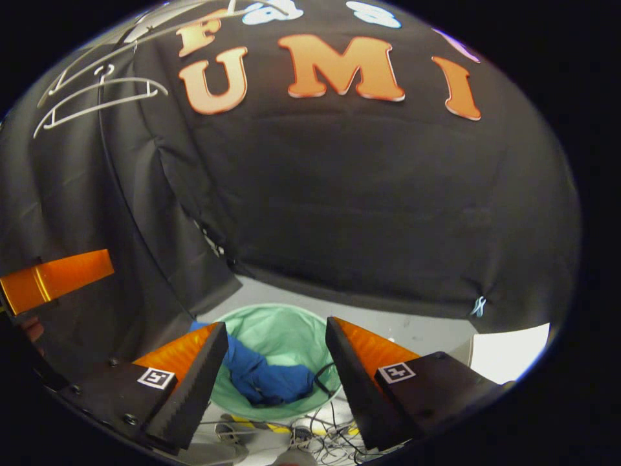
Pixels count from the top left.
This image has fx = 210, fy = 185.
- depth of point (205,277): 41.5 inches
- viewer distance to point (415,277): 36.1 inches
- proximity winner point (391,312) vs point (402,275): Point (402,275)
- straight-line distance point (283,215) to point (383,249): 17.8 inches
